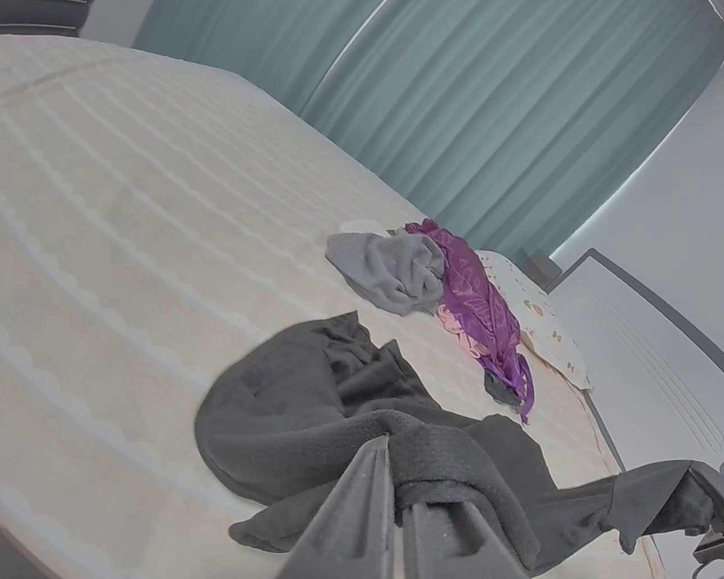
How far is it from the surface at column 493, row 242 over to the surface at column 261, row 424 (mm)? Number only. 1746
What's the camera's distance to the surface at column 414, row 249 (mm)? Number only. 472
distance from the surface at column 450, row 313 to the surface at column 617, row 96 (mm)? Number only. 1742
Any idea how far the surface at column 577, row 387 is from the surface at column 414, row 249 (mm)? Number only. 838
